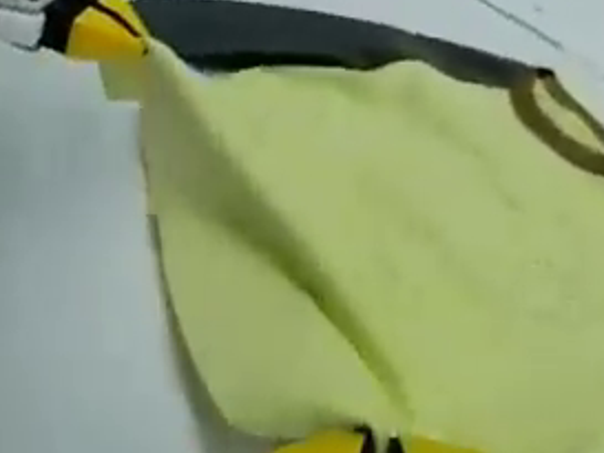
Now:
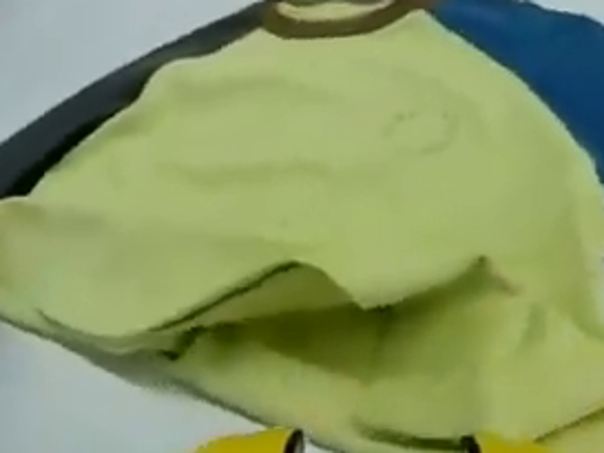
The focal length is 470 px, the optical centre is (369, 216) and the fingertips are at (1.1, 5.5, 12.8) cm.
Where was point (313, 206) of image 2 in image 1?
[420, 276]
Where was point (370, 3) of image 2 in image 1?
out of view
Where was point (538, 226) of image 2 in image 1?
[551, 442]
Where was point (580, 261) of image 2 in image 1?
out of view
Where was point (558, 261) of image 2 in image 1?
out of view
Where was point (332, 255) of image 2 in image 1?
[402, 330]
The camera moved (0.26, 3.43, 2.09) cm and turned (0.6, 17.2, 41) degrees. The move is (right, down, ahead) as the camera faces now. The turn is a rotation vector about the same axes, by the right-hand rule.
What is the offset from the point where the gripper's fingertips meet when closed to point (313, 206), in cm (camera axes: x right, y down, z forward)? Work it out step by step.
In image 1: (420, 276)
Lens distortion: small
With the camera's turn undone = (420, 276) rotated by (-0.6, -17.2, -41) degrees = (319, 281)
Shift in y = 281 - 206 = 75 px
Pixels from centre = 281 - 216 = 65 px
Depth = (focal length * move down - pixels from centre * move ahead) / shift = (470 * 3.43 - 65 * 2.09) / 75 = (1612.1 - 135.85) / 75 = 1476.25 / 75 = 19.7 cm
Right of the camera = (x - centre x) * depth / focal length = (313 - 369) * 19.7 / 470 = -2.3 cm
Down from the camera = (y - centre y) * depth / focal length = (206 - 216) * 19.7 / 470 = -0.4 cm
Offset = (right, down, depth) - fingertips = (-2.3, -0.4, 19.7) - (1.1, 5.5, 12.8) = (-3.4, -5.9, 6.9) cm
Between the fingers? no
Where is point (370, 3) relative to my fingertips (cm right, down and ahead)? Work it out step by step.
In image 1: out of view, so can't triangulate
Depth by eye: about 29.2 cm
Right of the camera: about 0.1 cm
Down from the camera: about -14.4 cm
Offset = (right, down, depth) - fingertips = (0.1, -14.4, 29.2) - (1.1, 5.5, 12.8) = (-1.0, -19.9, 16.4) cm
Between the fingers? no
